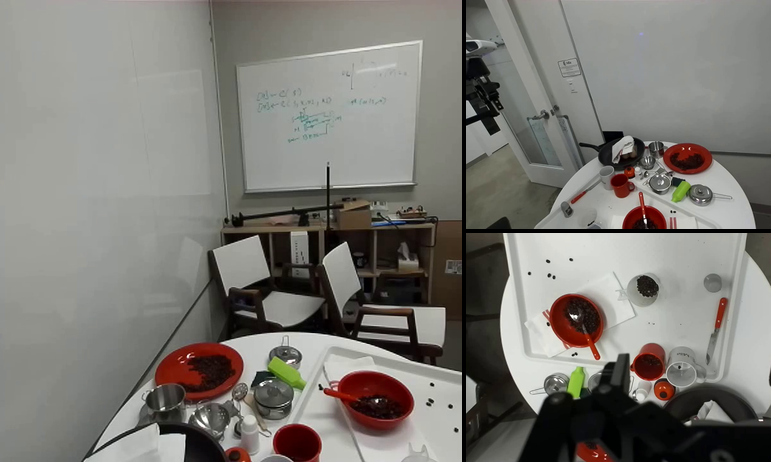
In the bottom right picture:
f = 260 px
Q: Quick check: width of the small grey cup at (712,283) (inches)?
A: about 1.8 inches
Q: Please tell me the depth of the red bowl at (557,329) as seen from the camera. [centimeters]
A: about 77.1 centimeters
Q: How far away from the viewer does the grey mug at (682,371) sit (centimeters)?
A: about 78.1 centimeters
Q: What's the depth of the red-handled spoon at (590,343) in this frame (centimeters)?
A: about 75.9 centimeters
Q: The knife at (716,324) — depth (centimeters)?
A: about 73.2 centimeters
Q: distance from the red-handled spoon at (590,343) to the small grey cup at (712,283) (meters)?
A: about 0.383 meters
